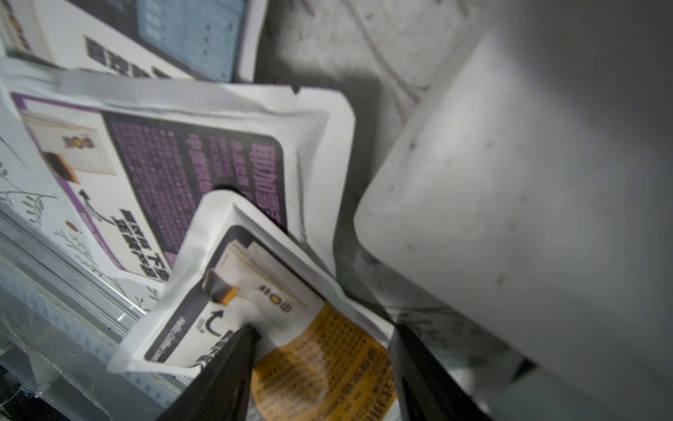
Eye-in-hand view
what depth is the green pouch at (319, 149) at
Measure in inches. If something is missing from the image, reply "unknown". unknown
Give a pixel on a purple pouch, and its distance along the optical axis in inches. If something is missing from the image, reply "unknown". (182, 164), 3 inches
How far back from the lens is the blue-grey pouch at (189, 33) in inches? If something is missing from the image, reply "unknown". Roughly 2 inches.
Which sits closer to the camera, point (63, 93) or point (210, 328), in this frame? Point (63, 93).
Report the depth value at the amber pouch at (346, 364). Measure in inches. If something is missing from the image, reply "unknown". Roughly 4 inches.
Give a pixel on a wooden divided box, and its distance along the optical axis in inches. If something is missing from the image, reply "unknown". unknown
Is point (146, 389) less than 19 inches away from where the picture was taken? Yes.
